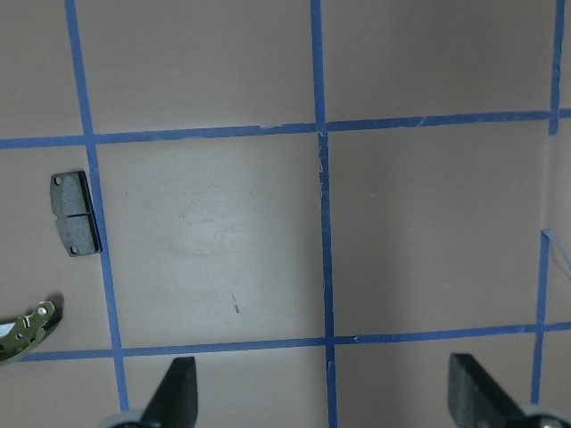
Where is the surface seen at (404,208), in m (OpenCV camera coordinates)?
(0.125, -0.008, 0.445)

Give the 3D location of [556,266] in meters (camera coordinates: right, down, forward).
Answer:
(0.299, 0.056, 0.460)

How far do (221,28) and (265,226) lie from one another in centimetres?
20.4

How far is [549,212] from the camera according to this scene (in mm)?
449

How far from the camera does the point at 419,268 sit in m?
0.458

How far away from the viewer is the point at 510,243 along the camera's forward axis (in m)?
0.455

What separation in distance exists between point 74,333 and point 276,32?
0.391 meters

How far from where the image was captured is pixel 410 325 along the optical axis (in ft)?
1.543

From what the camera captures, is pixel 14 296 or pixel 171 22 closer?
pixel 171 22

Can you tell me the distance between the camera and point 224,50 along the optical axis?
412mm

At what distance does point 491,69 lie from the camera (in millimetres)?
420

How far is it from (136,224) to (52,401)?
0.239 m

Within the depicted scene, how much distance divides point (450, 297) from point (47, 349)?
0.458 m

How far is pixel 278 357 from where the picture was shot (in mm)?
474

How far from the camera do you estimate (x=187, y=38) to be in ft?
1.343

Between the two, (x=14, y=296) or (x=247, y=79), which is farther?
(x=14, y=296)

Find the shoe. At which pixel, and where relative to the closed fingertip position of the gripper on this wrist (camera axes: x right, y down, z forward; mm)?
(27,326), offset (-292, 62, 281)

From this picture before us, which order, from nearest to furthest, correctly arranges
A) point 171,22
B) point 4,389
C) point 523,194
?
point 171,22 → point 523,194 → point 4,389
